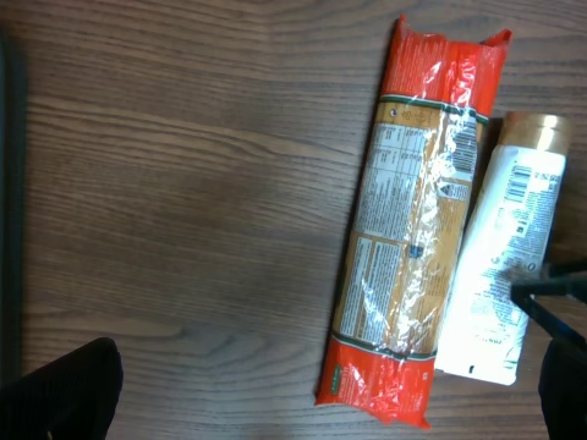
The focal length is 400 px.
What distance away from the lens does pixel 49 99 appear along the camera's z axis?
1.034ft

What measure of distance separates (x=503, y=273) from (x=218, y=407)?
0.254 metres

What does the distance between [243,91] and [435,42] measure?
0.476ft

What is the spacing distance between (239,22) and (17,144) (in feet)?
0.636

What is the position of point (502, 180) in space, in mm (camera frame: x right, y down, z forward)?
(151, -29, 276)

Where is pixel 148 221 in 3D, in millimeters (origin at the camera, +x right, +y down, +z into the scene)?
(-113, 1, 322)

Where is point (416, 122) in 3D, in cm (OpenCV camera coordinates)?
(8.6, -6.8, 27.2)

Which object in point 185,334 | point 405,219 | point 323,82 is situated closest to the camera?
point 405,219

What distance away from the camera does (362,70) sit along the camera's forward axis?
305 mm

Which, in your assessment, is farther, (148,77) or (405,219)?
(148,77)

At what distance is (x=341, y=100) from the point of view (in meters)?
0.308

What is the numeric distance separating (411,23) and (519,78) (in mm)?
97

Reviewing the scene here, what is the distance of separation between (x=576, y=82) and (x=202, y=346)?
0.371 metres

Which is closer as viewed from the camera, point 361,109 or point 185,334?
point 361,109

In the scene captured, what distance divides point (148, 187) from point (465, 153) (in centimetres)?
24.0

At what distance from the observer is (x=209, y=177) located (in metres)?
0.317

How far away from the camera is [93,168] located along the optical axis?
319mm

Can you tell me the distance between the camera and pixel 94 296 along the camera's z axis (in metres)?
0.329

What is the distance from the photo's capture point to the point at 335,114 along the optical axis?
1.014 ft

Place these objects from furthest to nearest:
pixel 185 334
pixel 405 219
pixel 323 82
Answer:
pixel 185 334
pixel 323 82
pixel 405 219

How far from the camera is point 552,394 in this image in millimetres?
83

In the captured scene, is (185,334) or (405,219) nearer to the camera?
(405,219)

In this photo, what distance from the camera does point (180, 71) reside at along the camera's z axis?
0.310 m
